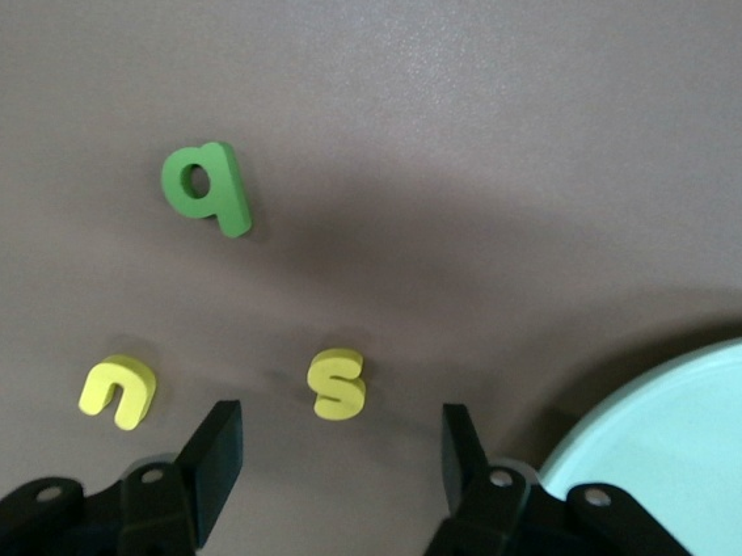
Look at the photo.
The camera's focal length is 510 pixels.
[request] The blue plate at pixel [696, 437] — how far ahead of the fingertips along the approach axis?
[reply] About 18 mm.
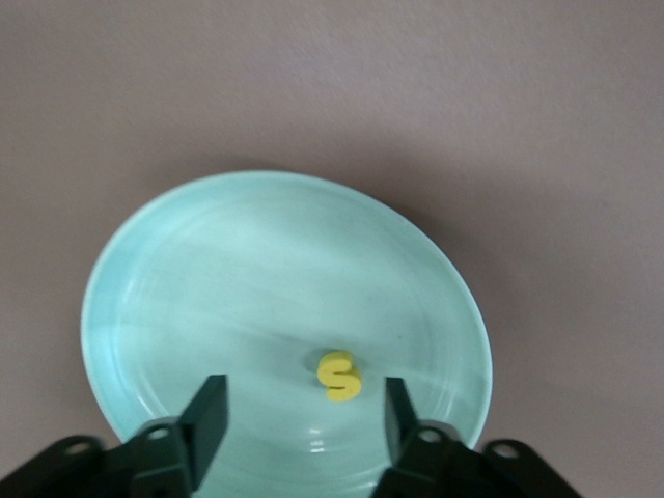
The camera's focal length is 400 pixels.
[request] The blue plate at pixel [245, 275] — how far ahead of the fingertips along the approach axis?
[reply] About 42 mm.
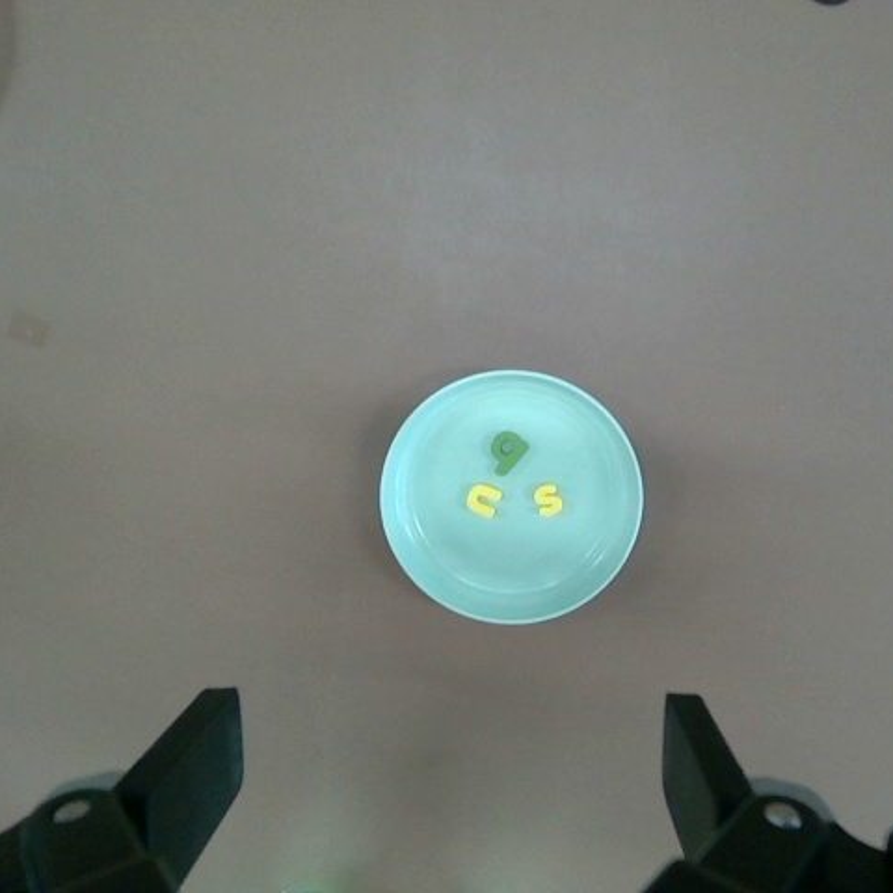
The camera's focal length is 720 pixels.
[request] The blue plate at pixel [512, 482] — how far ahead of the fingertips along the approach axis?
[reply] About 402 mm.
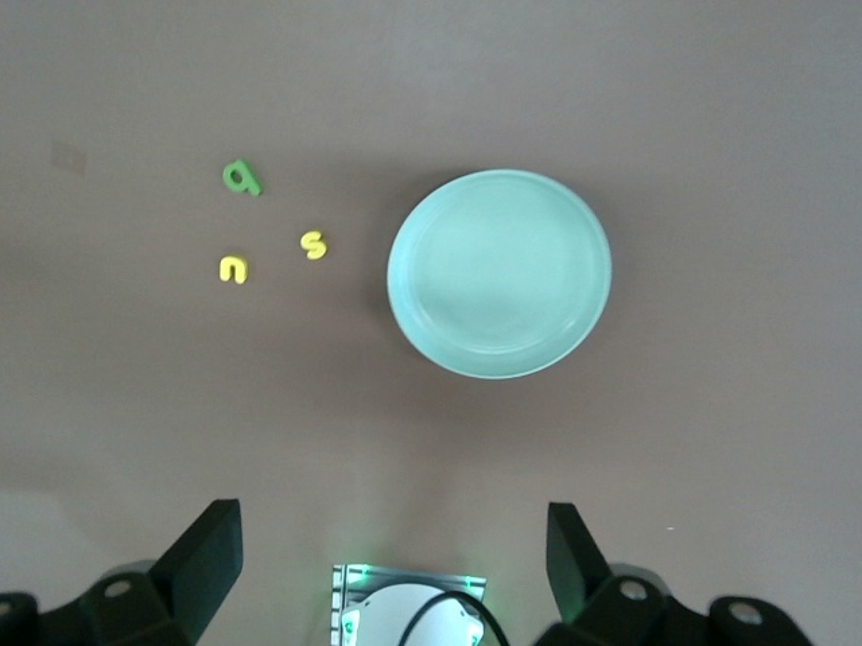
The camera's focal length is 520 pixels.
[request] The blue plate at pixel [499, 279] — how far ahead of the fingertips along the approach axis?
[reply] About 335 mm.
